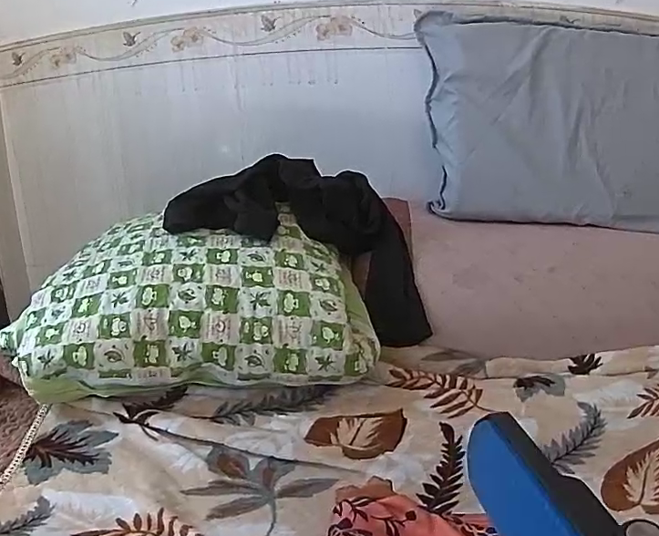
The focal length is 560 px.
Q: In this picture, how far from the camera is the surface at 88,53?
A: About 106.8 cm from the camera.
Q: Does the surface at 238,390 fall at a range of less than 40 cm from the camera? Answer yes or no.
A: No
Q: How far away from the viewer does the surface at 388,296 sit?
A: Maybe 86.8 cm.
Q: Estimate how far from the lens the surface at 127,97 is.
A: Depth: 109.9 cm.
